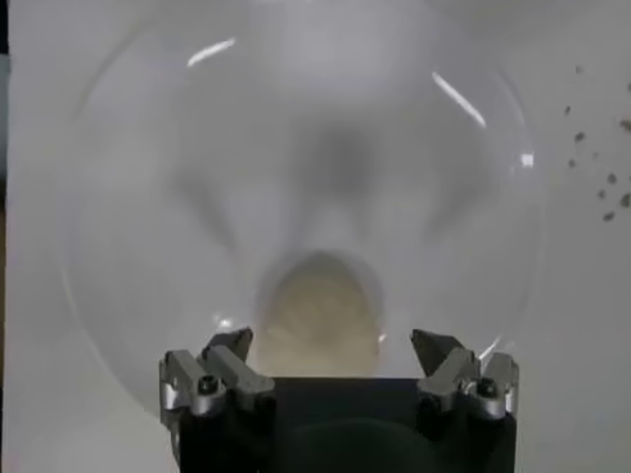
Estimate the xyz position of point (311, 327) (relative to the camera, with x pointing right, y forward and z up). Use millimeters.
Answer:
(-3, 292, -62)

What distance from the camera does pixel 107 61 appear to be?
289 mm

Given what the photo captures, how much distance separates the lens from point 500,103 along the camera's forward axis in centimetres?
29.3

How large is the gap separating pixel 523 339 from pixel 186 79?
0.304 m

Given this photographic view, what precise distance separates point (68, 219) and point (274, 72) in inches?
6.49

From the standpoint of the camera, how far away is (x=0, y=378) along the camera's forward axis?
3.403ft

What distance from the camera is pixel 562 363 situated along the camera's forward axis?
0.322 meters

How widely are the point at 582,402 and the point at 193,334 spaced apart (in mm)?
298

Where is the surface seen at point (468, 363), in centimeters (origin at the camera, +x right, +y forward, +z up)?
(6.3, 17.4, -5.2)

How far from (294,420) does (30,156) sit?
0.261 metres

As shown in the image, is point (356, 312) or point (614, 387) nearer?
point (356, 312)

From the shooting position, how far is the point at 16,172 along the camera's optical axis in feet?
0.932

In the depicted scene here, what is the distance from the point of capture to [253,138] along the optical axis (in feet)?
0.964

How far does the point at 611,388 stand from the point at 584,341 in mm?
44

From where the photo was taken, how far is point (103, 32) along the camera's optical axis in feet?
0.948

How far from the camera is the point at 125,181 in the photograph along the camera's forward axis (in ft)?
0.920

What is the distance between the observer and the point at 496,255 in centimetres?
30.7

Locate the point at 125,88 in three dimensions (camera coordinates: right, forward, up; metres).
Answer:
(-0.121, 0.269, 0.094)

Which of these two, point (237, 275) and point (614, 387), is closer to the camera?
point (237, 275)

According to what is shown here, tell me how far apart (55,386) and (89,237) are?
106mm

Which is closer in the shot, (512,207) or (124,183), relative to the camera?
(124,183)
